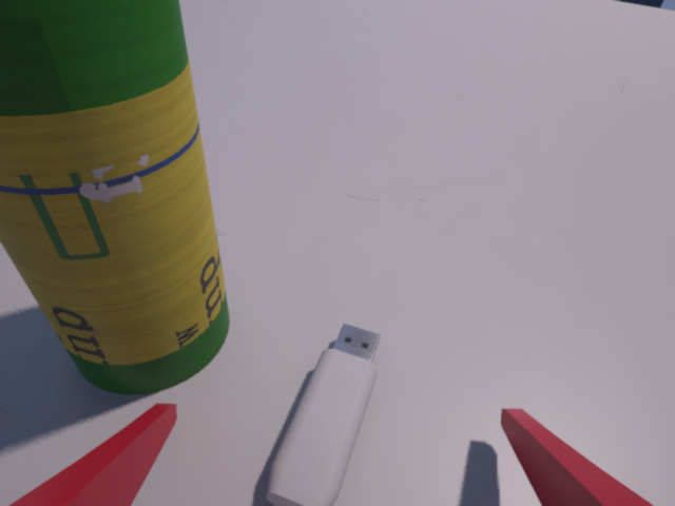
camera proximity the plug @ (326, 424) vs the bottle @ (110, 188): The bottle
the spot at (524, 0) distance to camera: 51.7cm
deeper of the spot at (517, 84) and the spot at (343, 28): The spot at (343, 28)
